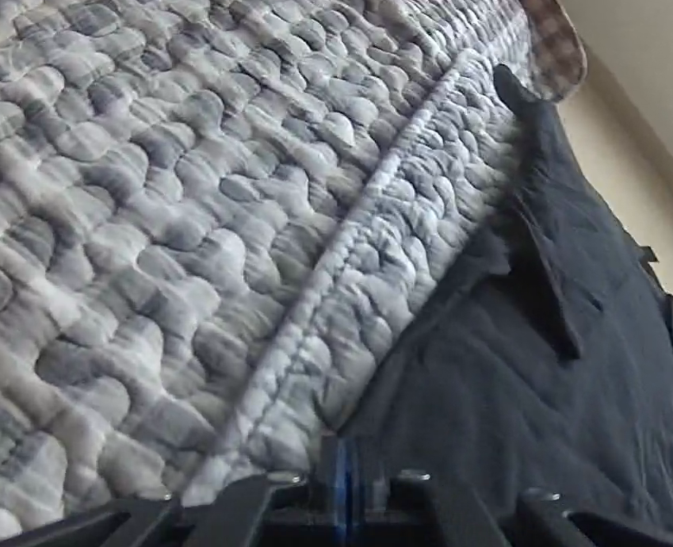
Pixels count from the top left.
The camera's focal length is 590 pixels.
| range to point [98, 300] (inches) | 7 |
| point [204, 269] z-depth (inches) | 8 |
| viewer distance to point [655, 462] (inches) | 12 |
